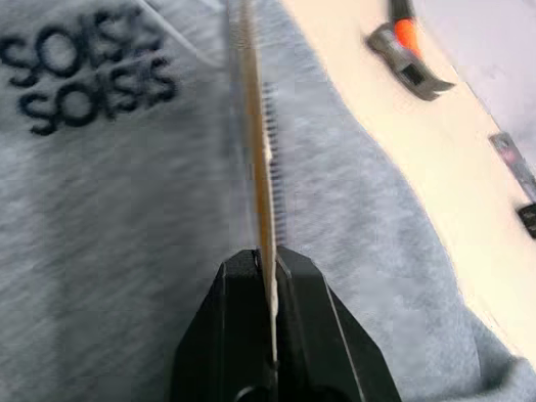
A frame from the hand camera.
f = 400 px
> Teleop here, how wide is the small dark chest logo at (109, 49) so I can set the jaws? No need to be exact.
around 26 millimetres
